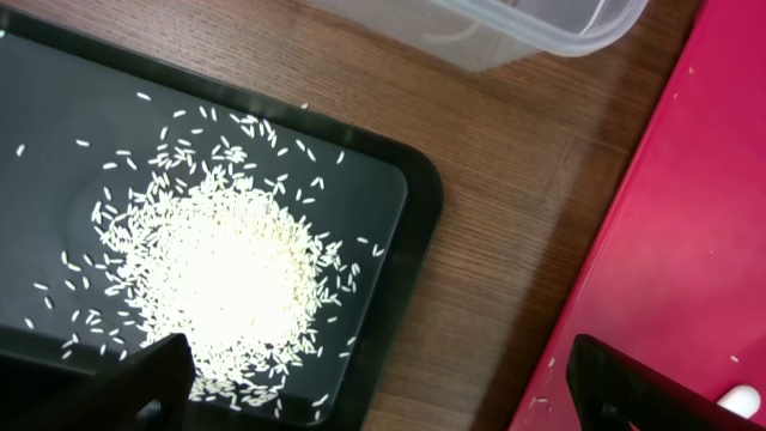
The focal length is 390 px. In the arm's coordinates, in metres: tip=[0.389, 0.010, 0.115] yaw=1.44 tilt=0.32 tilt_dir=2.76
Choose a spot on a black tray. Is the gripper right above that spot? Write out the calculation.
Black tray: pixel (49, 120)
Spot straight below the gripper: (363, 244)
Gap right in the picture: about -0.156 m
Gap up in the picture: about 0.065 m
Picture right, in the arm's axes = (cos(yaw), sin(yaw)) = (cos(1.44), sin(1.44)) = (0.130, 0.991)
Picture up, in the arm's axes = (-sin(yaw), cos(yaw)) = (-0.991, 0.130)
Move = gap right * picture right + gap up * picture up = -0.156 * (0.130, 0.991) + 0.065 * (-0.991, 0.130) = (-0.085, -0.146) m
Target = tip + move = (0.389, 0.010) + (-0.085, -0.146) = (0.304, -0.136) m
Length of the move = sqrt((-0.085)^2 + (-0.146)^2) = 0.169 m
Lined up (within 0.02 m)? 0.169 >= 0.02, so no
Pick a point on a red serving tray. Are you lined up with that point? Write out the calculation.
Red serving tray: pixel (706, 216)
Spot straight below the gripper: (363, 244)
Gap right in the picture: about 0.210 m
Gap up in the picture: about 0.016 m
Picture right, in the arm's axes = (cos(yaw), sin(yaw)) = (cos(1.44), sin(1.44)) = (0.130, 0.991)
Picture up, in the arm's axes = (-sin(yaw), cos(yaw)) = (-0.991, 0.130)
Move = gap right * picture right + gap up * picture up = 0.210 * (0.130, 0.991) + 0.016 * (-0.991, 0.130) = (0.011, 0.210) m
Target = tip + move = (0.389, 0.010) + (0.011, 0.210) = (0.400, 0.220) m
Length of the move = sqrt(0.011^2 + 0.210^2) = 0.210 m
Lined up (within 0.02 m)? 0.210 >= 0.02, so no
